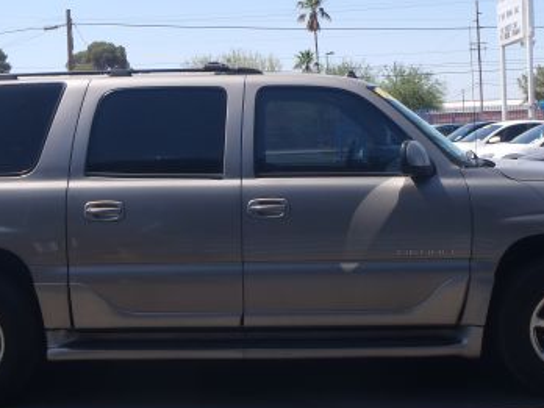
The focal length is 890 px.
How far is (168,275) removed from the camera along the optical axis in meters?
5.14

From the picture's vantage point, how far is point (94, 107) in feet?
17.6

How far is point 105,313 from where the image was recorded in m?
5.20

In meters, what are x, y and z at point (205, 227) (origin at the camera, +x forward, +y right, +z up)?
(5.11, -0.38, -0.13)

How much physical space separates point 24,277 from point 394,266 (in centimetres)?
221

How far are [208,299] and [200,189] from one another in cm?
64

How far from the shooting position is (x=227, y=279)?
5140 millimetres

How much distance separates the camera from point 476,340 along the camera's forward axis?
522 cm

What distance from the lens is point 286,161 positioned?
5258mm

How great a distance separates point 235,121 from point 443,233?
1.38 m

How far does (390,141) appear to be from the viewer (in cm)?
532

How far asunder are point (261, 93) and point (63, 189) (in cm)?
132

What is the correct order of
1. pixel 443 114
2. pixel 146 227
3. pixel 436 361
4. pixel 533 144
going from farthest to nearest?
pixel 443 114 > pixel 533 144 > pixel 436 361 > pixel 146 227

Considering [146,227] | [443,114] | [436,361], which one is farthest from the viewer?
[443,114]

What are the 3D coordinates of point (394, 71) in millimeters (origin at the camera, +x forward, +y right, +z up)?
(71123, 9831, 10668)

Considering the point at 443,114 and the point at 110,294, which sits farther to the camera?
the point at 443,114

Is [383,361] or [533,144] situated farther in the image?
[533,144]

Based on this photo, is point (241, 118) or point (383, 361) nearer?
point (241, 118)

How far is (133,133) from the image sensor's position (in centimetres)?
532

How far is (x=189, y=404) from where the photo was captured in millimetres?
5420

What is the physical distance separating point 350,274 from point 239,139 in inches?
40.3

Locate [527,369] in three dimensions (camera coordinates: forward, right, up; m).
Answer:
(5.26, 1.49, -0.97)

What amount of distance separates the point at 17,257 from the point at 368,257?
2.05 metres
